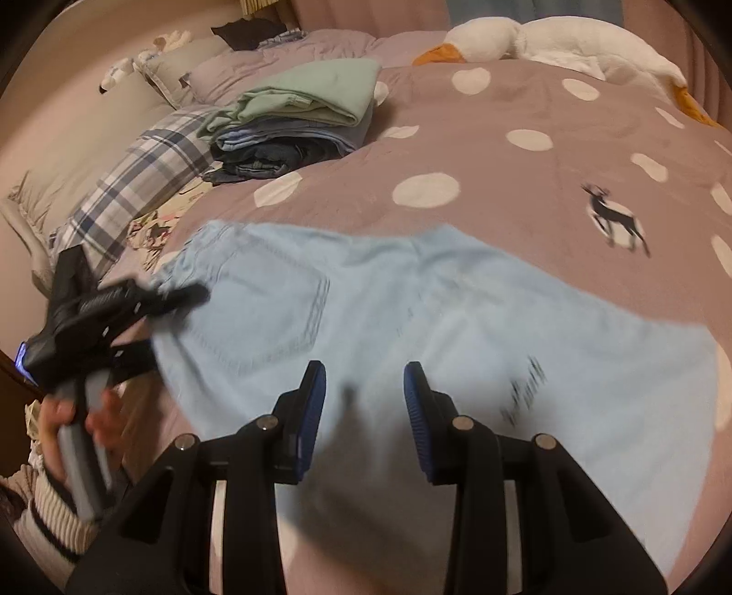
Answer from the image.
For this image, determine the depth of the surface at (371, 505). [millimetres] About 114 mm.
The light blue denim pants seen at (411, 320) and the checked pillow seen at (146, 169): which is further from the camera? The checked pillow.
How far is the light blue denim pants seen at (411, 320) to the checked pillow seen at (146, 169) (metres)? About 0.639 m.
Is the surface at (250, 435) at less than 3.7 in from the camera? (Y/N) Y.
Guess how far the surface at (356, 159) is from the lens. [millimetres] About 337 mm.
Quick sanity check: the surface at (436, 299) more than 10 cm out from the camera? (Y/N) Y.
